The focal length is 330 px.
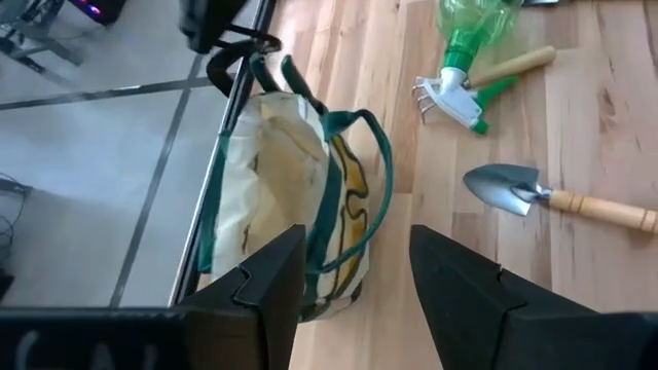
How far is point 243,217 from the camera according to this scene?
1.000 feet

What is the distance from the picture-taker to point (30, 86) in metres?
2.936

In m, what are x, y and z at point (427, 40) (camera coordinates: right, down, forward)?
(0.127, -0.195, 0.439)

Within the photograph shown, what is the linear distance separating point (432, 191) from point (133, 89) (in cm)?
253.3

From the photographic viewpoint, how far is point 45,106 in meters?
2.719

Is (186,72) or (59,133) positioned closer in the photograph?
(186,72)

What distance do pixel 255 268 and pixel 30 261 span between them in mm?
2797

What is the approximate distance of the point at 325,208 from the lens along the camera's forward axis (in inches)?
9.72

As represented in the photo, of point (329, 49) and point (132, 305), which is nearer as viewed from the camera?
point (329, 49)

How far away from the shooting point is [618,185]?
0.988 feet

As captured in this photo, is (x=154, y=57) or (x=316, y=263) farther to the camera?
(x=154, y=57)

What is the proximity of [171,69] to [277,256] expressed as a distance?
2.493 metres

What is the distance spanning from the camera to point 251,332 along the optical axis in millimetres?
53

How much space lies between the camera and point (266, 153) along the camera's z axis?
0.349 m

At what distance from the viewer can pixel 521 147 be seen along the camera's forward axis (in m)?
0.346

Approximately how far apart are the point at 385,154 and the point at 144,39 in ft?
9.324

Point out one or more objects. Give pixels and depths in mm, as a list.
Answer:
- sprayer (475, 25): 361 mm
- rake (459, 95): 359 mm
- trowel (556, 197): 307 mm
- bag (288, 206): 384 mm

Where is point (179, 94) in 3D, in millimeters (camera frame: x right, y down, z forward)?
(-946, -586, 2066)
